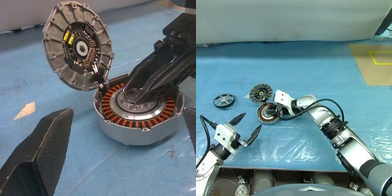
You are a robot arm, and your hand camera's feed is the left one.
> How long would a straight line from pixel column 130, row 48 to pixel column 140, row 92 be?
Options: 22.7 centimetres | 4.9 centimetres | 10.5 centimetres
22.7 centimetres
> How long would a straight line from the small pale scrap @ column 24, row 110 to pixel column 84, row 110 be?
Options: 5.4 centimetres | 9.2 centimetres
9.2 centimetres
> How long would a straight line from pixel column 193, row 89 to pixel column 154, row 55 be?
Options: 4.4 centimetres | 9.3 centimetres
9.3 centimetres
